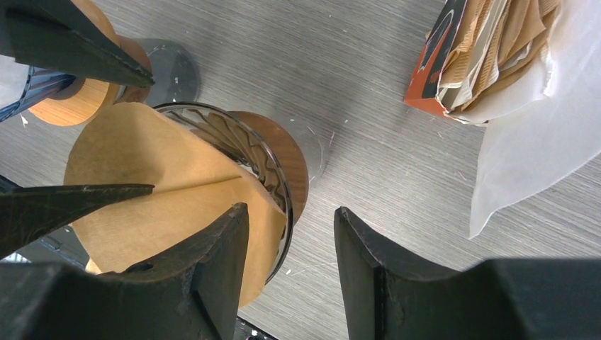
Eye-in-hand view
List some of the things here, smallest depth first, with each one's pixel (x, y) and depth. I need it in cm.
- white plastic bag: [526, 151]; 14.0 cm
- brown paper coffee filter: [538, 42]; 14.7 cm
- brown paper coffee filter: [533, 25]; 14.9 cm
- brown paper coffee filter: [511, 29]; 16.3 cm
- brown paper coffee filter: [194, 183]; 17.0 cm
- brown paper coffee filter: [466, 32]; 17.0 cm
- brown paper coffee filter: [481, 84]; 17.4 cm
- brown paper coffee filter: [457, 71]; 17.9 cm

